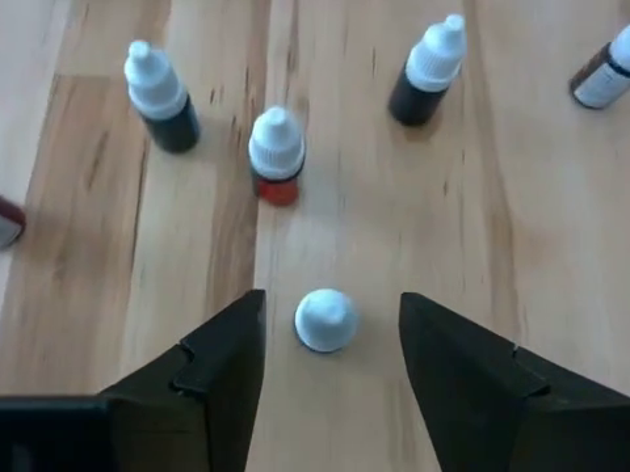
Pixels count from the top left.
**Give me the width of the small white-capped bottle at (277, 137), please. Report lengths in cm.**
1.8 centimeters.

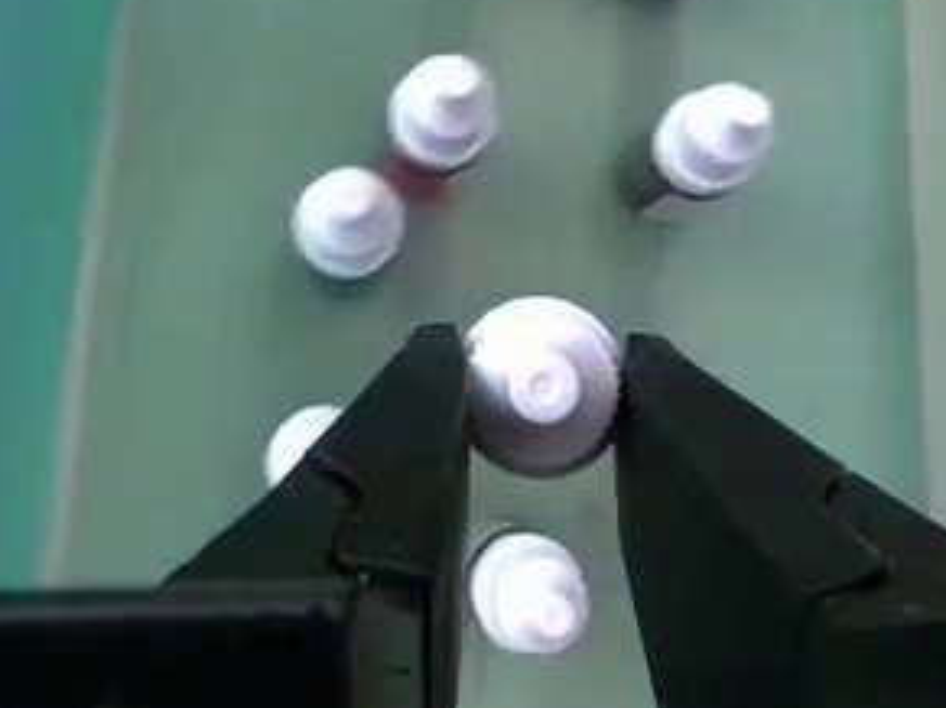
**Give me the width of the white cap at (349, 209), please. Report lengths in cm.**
1.7 centimeters.

